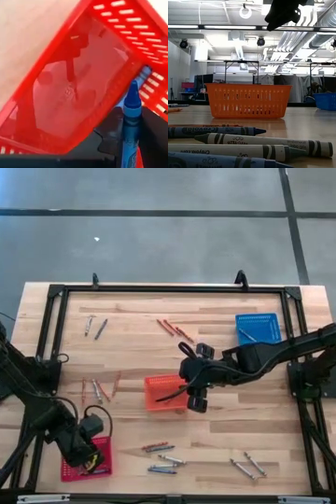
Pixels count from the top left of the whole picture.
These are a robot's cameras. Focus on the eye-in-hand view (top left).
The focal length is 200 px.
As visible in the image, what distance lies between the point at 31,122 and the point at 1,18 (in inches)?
3.21

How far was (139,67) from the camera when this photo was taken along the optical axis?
173 millimetres

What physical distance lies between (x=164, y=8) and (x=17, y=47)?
0.406 feet

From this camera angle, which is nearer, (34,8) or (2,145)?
(34,8)

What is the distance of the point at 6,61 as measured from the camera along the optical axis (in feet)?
0.476

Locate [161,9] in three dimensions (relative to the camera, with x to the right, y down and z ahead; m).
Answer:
(0.067, -0.065, 0.160)

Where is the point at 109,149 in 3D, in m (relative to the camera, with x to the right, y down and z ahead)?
(0.008, 0.020, 0.061)

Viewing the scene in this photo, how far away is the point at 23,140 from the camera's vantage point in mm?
171

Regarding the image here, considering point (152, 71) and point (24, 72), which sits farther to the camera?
point (152, 71)

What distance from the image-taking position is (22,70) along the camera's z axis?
0.150 m

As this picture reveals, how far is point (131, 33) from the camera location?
135 millimetres

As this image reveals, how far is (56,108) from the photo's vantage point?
0.554 feet

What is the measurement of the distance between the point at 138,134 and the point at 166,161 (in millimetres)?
31

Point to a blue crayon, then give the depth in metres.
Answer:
[130,117], 0.089 metres

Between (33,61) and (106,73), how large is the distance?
6.0cm

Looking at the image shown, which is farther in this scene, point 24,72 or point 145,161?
point 24,72

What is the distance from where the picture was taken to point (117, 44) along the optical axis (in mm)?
161

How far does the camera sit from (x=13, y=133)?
16.5 cm
